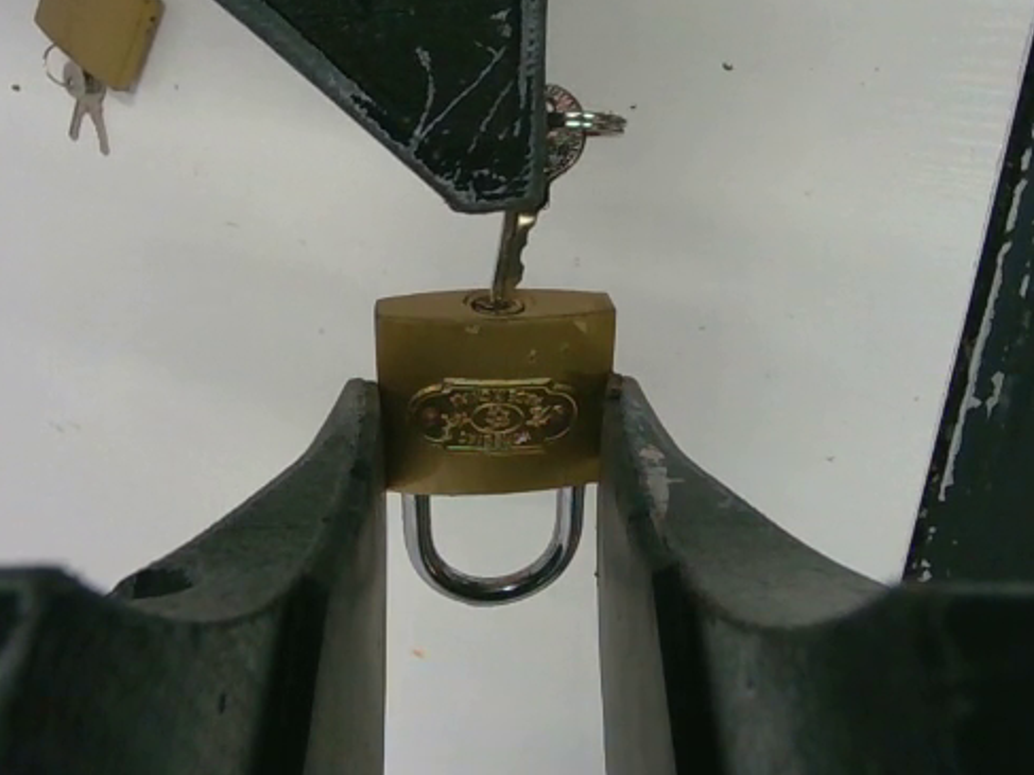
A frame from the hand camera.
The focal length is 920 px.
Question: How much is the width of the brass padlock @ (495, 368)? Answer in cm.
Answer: 3.4

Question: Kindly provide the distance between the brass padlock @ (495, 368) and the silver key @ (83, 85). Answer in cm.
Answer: 41.8

